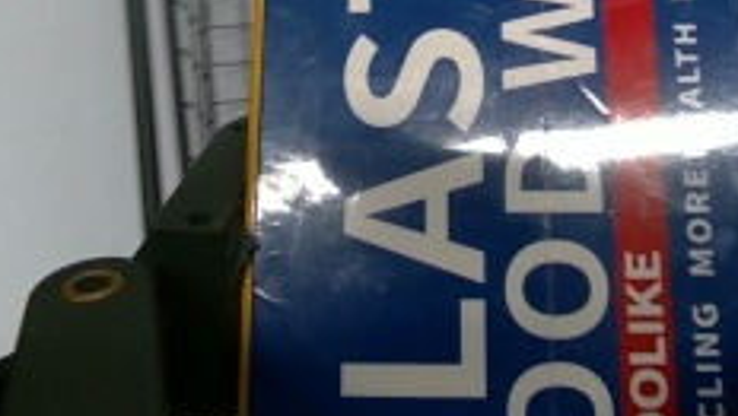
Say the depth of point (564, 192). (in m) Round it. Leave out the unit.
Answer: 0.07
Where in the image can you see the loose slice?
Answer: Not in view
Tell me how far into the scene the plastic wrap box at (494, 211) sits, measured from the camera. (in m) Round it. Leave out the unit.
Answer: 0.08
